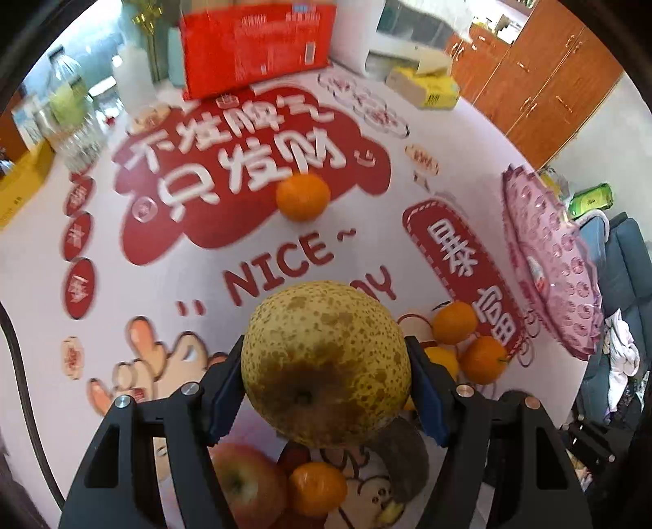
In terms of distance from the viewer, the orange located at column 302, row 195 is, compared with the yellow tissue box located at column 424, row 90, closer.
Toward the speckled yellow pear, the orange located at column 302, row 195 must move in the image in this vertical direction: down.
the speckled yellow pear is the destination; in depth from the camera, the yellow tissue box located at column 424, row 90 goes closer
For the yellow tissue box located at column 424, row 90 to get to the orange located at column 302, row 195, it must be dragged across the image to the left.
